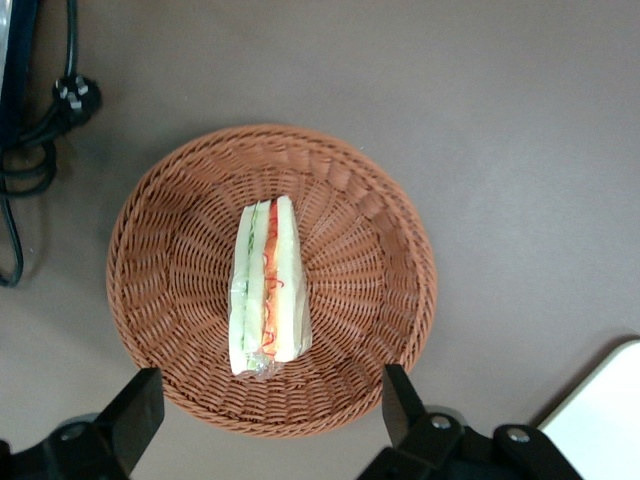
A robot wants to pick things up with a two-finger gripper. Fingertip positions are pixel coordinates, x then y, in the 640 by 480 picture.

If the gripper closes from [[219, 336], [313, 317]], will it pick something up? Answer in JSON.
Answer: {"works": true}

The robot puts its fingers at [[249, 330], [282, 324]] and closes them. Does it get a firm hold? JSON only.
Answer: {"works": false, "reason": "too_narrow"}

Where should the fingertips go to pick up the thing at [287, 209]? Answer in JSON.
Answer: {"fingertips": [[214, 335], [315, 308]]}

